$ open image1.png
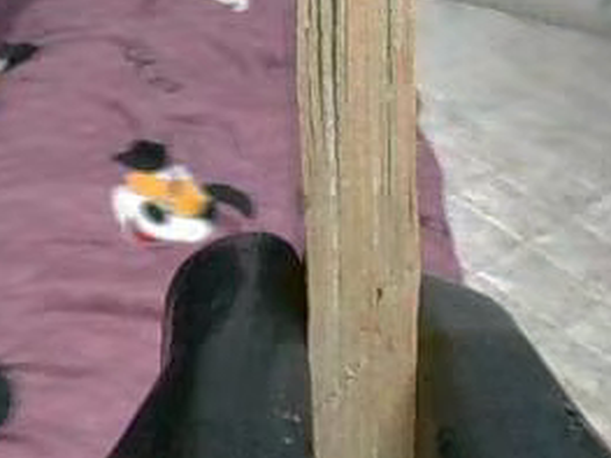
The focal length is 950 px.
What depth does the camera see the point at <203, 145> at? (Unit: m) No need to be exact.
0.86
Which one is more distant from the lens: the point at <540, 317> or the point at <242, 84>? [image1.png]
point at <242, 84>
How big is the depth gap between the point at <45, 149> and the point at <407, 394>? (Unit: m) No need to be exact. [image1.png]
0.73
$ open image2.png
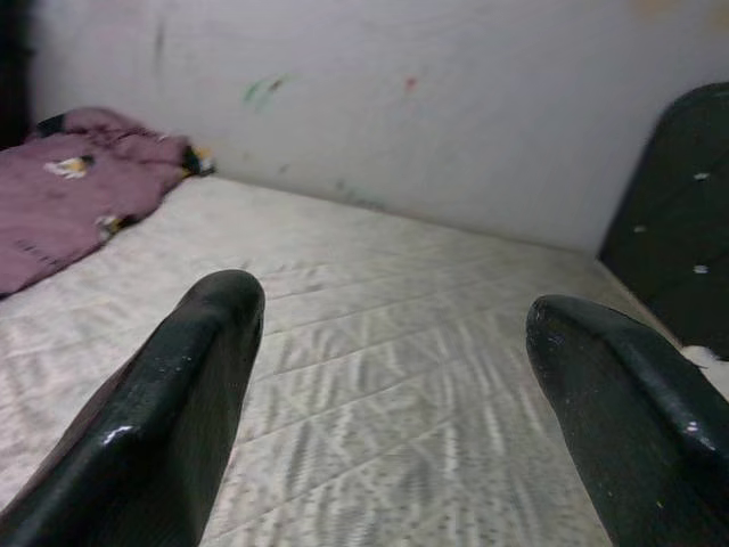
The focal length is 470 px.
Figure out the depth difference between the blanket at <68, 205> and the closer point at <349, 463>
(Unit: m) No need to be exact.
0.43
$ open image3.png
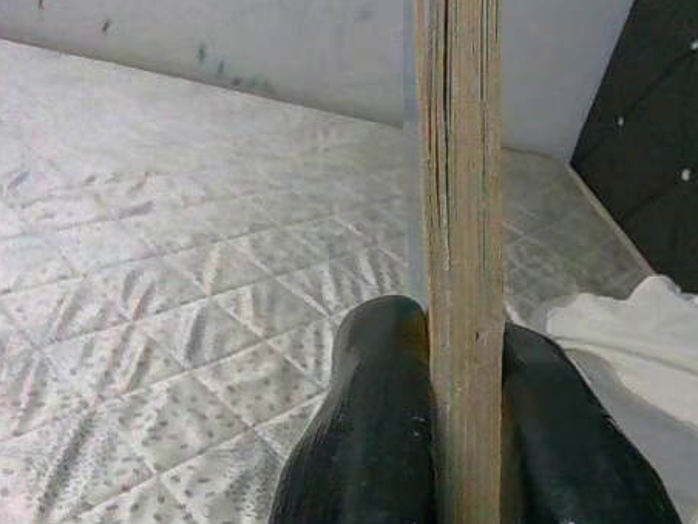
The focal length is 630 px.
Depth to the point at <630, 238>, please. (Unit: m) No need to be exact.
1.13
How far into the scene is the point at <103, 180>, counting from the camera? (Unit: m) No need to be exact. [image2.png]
1.14
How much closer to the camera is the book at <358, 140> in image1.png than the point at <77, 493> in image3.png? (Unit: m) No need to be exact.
0.42
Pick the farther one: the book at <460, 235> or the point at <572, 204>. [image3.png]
point at <572, 204>
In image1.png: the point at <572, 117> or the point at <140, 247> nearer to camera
point at <140, 247>
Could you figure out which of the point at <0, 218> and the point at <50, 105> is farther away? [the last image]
point at <50, 105>
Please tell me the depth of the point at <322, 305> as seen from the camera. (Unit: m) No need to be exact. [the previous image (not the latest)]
0.89
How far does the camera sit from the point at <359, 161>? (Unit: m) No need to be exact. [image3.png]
1.18
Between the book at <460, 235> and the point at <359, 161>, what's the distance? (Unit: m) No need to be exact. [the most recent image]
1.12
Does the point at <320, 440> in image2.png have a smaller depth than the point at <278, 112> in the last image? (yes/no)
Yes.
